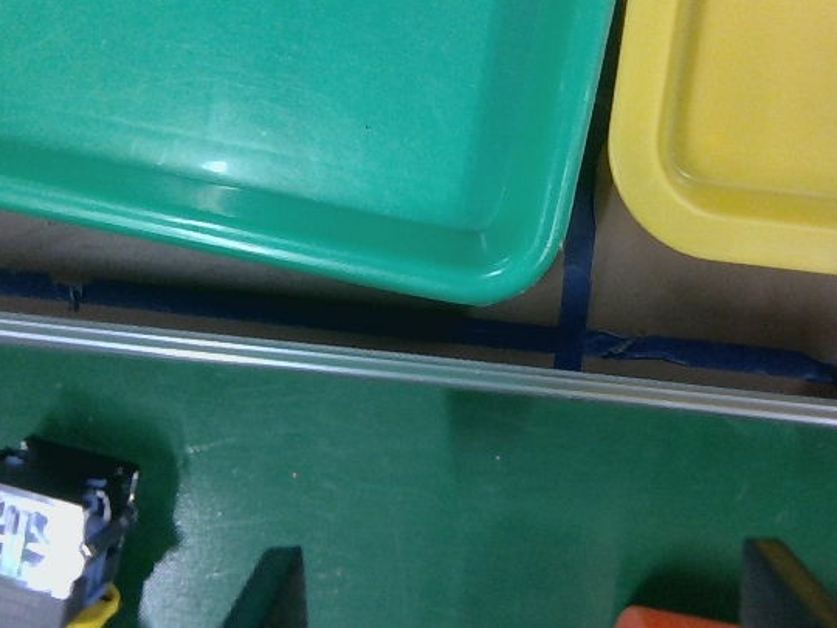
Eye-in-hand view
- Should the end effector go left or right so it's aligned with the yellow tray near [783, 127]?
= right
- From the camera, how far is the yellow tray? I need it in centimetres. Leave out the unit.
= 24.0
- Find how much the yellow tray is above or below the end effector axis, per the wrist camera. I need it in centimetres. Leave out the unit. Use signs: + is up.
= +10.5
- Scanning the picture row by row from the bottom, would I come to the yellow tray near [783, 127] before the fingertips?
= no
